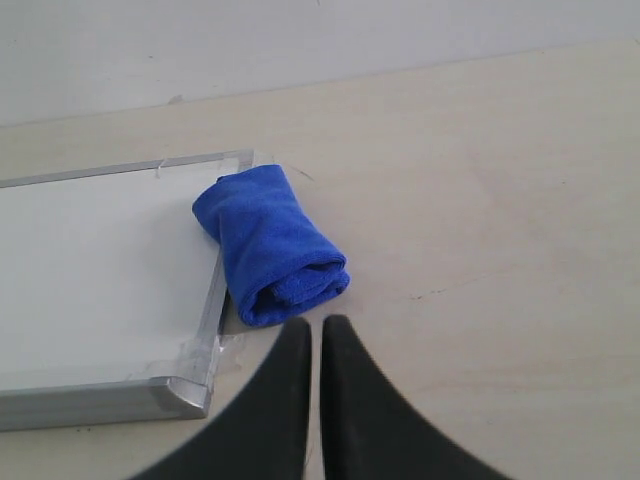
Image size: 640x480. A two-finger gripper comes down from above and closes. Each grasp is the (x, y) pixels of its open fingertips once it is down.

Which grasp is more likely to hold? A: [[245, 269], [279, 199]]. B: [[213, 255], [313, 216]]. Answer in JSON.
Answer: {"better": "B", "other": "too_narrow"}

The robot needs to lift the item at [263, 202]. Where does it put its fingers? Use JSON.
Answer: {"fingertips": [[212, 258], [317, 218]]}

